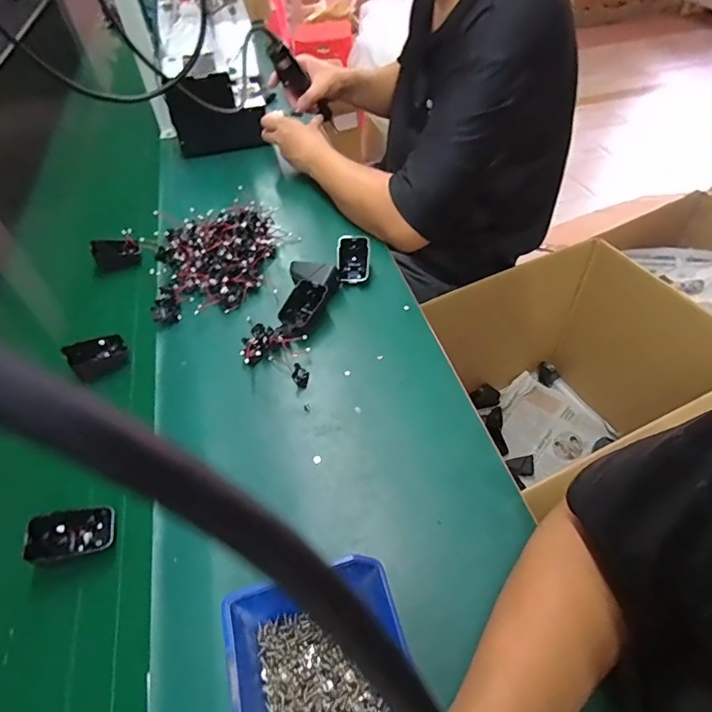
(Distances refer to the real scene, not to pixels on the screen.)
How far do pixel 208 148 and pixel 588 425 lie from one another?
104.0cm

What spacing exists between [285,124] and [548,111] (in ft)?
1.447

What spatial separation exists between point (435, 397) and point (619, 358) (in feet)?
2.066

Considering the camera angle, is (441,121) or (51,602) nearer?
(51,602)

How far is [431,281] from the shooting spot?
955mm

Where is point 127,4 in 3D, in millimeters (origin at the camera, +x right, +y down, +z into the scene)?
(-436, -671, 887)

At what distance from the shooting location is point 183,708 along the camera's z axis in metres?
0.349

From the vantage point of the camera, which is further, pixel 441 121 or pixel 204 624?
pixel 441 121

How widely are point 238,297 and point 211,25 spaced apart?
0.876 meters

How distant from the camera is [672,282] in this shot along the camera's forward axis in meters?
1.366

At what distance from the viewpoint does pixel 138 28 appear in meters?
0.922

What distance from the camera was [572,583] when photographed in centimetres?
29.6

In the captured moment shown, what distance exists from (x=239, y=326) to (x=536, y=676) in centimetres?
49.3

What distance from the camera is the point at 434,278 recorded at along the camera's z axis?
95.1cm

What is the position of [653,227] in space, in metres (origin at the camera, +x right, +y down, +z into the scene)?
(0.984, -0.425, 1.538)

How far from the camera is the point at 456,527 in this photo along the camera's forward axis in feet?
1.426

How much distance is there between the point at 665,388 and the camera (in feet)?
2.913

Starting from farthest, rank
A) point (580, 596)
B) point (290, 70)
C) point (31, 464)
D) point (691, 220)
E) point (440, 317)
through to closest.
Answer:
point (691, 220), point (440, 317), point (290, 70), point (31, 464), point (580, 596)

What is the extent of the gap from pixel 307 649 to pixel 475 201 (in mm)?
707

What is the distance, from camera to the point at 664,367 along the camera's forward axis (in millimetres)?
877

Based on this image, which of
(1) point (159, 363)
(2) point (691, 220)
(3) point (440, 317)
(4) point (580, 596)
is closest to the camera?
(4) point (580, 596)

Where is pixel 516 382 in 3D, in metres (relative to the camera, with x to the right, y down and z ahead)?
(0.400, 0.065, 1.155)

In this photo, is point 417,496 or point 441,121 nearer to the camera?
point 417,496
